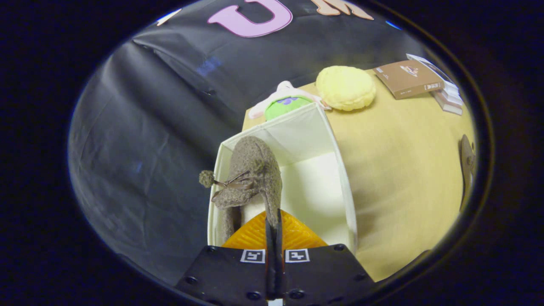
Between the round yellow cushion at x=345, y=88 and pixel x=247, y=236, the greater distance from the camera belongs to the round yellow cushion at x=345, y=88.
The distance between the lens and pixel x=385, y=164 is 23.3cm.
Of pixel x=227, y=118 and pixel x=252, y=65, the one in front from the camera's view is pixel x=252, y=65.
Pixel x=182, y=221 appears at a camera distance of 45.1cm.
